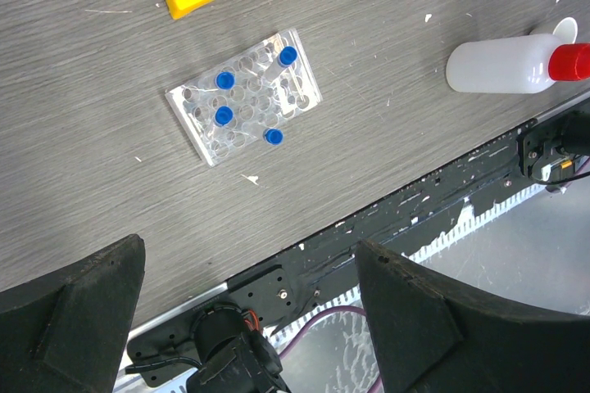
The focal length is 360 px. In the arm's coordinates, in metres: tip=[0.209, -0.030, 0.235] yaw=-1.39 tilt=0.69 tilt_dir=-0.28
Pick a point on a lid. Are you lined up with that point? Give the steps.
Lid: at (577, 57)
Going straight down, the gripper lands at: (174, 160)
Gap right in the picture ≈ 0.353 m
Gap up in the picture ≈ 0.098 m
Picture right, in the arm's axes = (cos(yaw), sin(yaw)) = (cos(-1.39), sin(-1.39)) = (0.180, -0.984)
Picture up, in the arm's axes = (-sin(yaw), cos(yaw)) = (0.984, 0.180)
Move = gap right × picture right + gap up × picture up = 0.353 × (0.180, -0.984) + 0.098 × (0.984, 0.180) = (0.160, -0.330) m
Target = tip + move = (0.209, -0.030) + (0.160, -0.330) = (0.369, -0.360) m
Length of the move = √(0.160² + (-0.330)²) = 0.367 m
Lined up (within 0.02 m)? 0.367 ≥ 0.02, so no
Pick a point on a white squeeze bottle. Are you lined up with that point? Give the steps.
White squeeze bottle: at (516, 65)
Going straight down, the gripper lands at: (174, 160)
Gap right in the picture ≈ 0.342 m
Gap up in the picture ≈ 0.095 m
Picture right, in the arm's axes = (cos(yaw), sin(yaw)) = (cos(-1.39), sin(-1.39)) = (0.180, -0.984)
Picture up, in the arm's axes = (-sin(yaw), cos(yaw)) = (0.984, 0.180)
Move = gap right × picture right + gap up × picture up = 0.342 × (0.180, -0.984) + 0.095 × (0.984, 0.180) = (0.155, -0.319) m
Target = tip + move = (0.209, -0.030) + (0.155, -0.319) = (0.364, -0.349) m
Length of the move = √(0.155² + (-0.319)²) = 0.355 m
Lined up (within 0.02 m)? 0.355 ≥ 0.02, so no
